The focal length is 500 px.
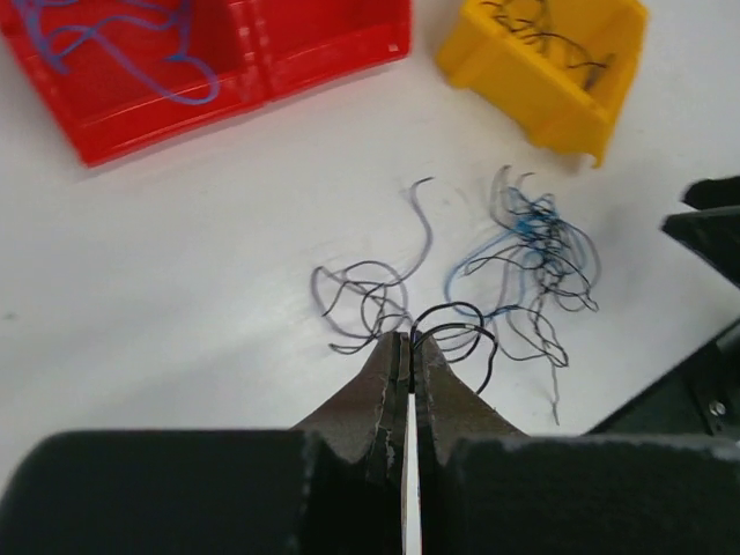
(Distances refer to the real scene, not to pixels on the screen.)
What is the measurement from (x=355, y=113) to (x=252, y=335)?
186 millimetres

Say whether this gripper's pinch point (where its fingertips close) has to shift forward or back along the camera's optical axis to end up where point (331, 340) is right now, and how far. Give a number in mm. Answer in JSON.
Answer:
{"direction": "forward", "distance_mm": 220}

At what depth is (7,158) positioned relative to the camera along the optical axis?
1.069 ft

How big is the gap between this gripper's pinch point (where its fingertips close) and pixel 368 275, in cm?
23.6

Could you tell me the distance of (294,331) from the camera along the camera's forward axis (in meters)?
0.362

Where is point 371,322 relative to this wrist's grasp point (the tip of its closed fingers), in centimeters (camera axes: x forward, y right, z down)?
(23.0, -1.1, 1.3)

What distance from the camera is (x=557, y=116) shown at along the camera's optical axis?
0.398 metres

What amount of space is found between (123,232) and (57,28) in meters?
0.136

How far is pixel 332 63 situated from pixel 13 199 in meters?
0.219

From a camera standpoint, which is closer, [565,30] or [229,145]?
[229,145]

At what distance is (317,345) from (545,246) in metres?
0.217

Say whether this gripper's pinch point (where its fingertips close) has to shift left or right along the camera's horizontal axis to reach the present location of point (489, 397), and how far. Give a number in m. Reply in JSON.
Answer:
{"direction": "right", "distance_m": 0.084}

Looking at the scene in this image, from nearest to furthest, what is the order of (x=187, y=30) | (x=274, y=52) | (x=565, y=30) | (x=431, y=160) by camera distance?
(x=274, y=52) → (x=187, y=30) → (x=431, y=160) → (x=565, y=30)

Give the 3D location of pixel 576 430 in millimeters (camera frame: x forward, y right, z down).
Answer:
(418, 179, 133)

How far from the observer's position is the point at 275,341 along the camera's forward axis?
1.172 ft

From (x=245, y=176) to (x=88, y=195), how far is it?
9.8 centimetres

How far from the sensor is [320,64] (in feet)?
1.159

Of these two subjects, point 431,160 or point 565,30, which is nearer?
point 431,160

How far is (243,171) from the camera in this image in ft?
1.200

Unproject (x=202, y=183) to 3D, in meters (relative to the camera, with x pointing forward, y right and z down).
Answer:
(0.357, -0.114, -0.064)

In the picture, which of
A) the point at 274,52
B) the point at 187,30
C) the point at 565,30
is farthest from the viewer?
the point at 565,30

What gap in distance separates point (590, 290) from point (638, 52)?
0.220 metres

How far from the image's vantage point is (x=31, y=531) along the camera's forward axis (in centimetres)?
3.2

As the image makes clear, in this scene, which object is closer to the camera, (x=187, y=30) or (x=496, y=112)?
(x=187, y=30)

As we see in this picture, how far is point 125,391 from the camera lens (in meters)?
0.328

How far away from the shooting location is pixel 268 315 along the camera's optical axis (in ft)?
1.175

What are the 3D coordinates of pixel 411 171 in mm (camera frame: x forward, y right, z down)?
(403, 34, -85)
